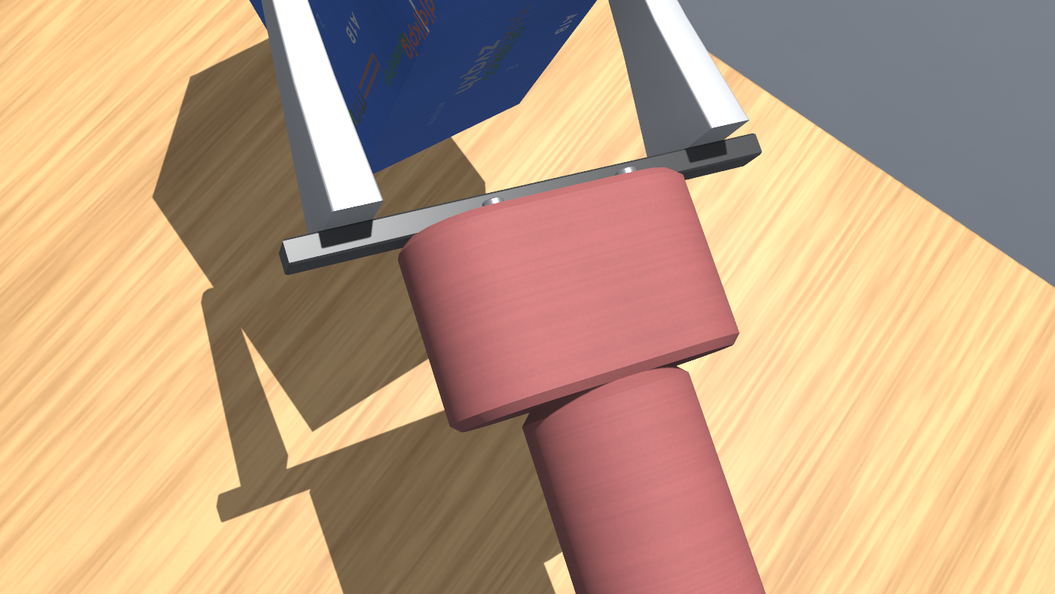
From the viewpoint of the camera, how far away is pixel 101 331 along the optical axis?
1.156 ft

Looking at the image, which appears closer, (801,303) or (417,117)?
(417,117)

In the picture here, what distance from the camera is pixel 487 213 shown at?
225mm

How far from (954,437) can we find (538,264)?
21.9 cm

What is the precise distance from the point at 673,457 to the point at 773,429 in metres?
0.154

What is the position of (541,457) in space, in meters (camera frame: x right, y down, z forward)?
(0.003, 0.036, 0.233)

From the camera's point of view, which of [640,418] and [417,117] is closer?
[640,418]

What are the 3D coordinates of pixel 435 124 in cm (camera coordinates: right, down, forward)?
(-2.7, -5.2, 31.3)

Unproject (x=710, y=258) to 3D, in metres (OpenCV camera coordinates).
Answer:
(0.043, -0.009, 0.246)

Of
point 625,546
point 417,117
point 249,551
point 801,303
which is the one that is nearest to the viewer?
point 625,546

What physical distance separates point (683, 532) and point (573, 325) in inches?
1.95

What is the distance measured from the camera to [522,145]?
0.393 m

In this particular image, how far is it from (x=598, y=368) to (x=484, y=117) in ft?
0.461

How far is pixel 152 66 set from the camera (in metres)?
0.387

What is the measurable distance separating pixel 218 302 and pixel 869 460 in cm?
23.4

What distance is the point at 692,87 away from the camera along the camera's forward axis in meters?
0.255

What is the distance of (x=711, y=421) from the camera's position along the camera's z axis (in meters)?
0.365

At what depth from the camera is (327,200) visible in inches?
8.59

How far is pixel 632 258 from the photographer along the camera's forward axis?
0.233m

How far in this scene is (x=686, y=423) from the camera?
228mm

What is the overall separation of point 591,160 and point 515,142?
2.9 centimetres

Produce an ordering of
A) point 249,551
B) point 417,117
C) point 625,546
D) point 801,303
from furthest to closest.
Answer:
point 801,303 → point 249,551 → point 417,117 → point 625,546
